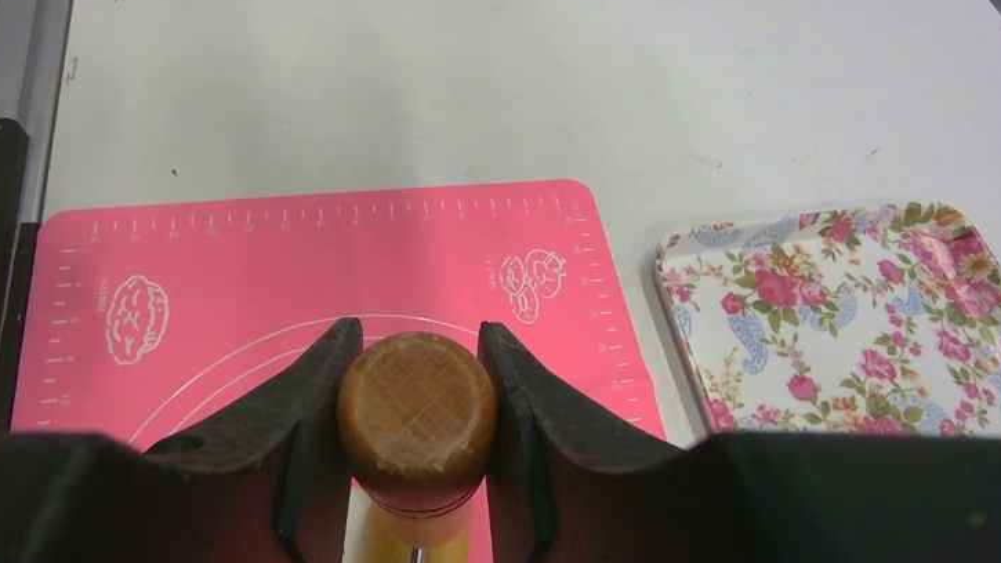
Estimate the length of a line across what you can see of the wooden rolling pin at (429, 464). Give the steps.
Actual size ≈ 2.1 cm
Edges: (351, 464), (486, 464)
Apparent size = 486 − 351 = 135 px
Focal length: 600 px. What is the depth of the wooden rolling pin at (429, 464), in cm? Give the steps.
Depth = focal length × actual size ÷ apparent size = 600 × 2.1 ÷ 135 = 9.3 cm
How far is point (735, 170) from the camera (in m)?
0.380
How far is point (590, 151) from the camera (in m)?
0.373
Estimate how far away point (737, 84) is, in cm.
41.5
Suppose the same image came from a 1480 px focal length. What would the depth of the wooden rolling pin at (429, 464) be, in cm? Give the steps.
Depth = focal length × actual size ÷ apparent size = 1480 × 2.1 ÷ 135 = 23.0 cm
